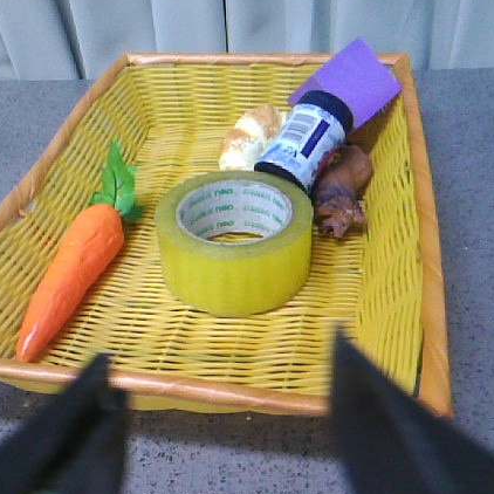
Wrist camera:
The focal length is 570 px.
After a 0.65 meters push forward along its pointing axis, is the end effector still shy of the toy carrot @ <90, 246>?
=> no
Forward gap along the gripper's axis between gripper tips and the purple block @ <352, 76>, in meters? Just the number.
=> 0.405
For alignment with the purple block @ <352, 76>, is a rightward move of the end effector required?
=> yes
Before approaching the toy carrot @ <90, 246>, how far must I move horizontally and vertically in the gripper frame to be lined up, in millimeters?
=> 92 to the left / 82 down
